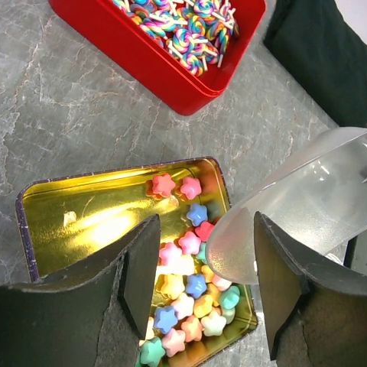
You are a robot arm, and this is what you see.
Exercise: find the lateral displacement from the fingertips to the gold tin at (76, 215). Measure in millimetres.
112 millimeters to the left

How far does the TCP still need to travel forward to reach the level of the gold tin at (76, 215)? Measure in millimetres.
Approximately 61 millimeters

